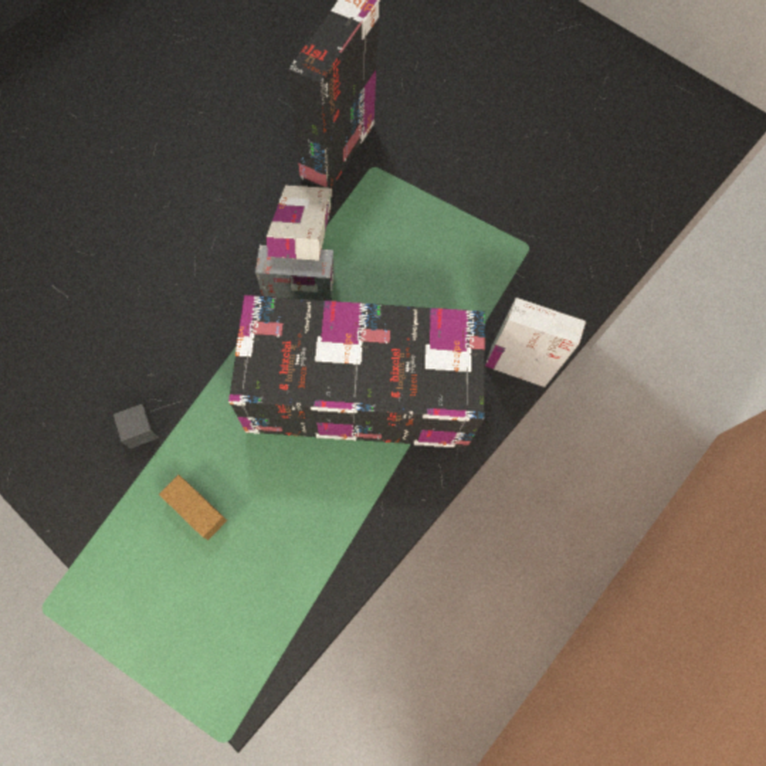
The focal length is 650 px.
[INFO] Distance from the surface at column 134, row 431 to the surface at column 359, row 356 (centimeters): 25 cm
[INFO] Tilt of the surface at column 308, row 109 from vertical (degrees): 0 degrees
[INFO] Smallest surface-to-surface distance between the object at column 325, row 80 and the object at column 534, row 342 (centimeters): 28 cm
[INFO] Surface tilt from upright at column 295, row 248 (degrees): 30 degrees
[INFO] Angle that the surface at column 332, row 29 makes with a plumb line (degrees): 90 degrees
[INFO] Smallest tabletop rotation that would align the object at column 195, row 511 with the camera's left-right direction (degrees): 41 degrees
